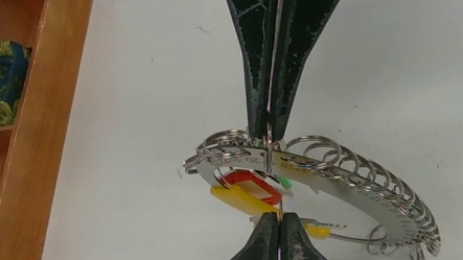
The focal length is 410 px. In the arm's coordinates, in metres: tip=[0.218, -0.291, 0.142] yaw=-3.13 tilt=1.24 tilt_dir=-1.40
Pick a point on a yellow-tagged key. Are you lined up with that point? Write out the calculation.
Yellow-tagged key: at (230, 194)
Going straight down, the gripper lands at: (367, 256)
Offset right in the image: about -0.024 m
Offset up in the image: about 0.013 m
Image right, in the arm's axes = (cos(yaw), sin(yaw)) = (cos(-3.13), sin(-3.13)) = (-1.000, -0.012)
Image up, in the arm's axes = (-sin(yaw), cos(yaw)) = (0.012, -1.000)
Move = offset right * image right + offset up * image up = -0.024 * (-1.000, -0.012) + 0.013 * (0.012, -1.000) = (0.024, -0.013) m
New position = tip + move = (0.218, -0.291) + (0.024, -0.013) = (0.242, -0.304) m
Distance to move = sqrt(0.024^2 + (-0.013)^2) = 0.027 m
Lined up (within 0.02 m)? 0.027 >= 0.02, so no
